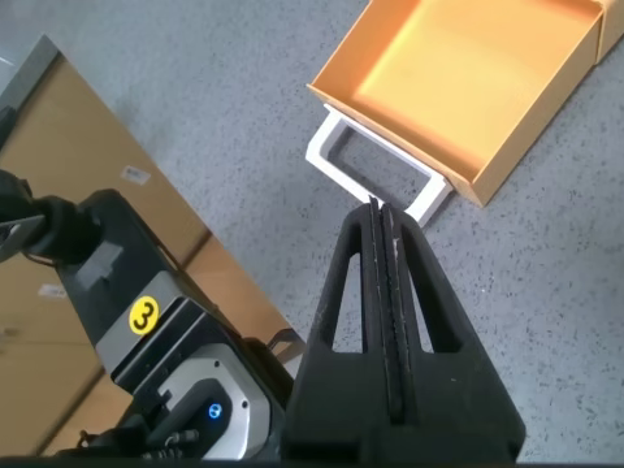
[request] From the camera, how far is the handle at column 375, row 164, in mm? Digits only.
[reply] 421
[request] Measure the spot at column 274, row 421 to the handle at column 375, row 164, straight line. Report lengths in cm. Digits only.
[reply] 29.0
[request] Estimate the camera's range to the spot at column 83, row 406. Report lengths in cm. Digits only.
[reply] 164.8
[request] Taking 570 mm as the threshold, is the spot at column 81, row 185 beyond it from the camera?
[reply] Yes.
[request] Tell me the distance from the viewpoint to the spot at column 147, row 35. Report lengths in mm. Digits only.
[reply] 701
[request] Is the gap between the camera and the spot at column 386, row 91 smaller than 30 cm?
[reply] No.
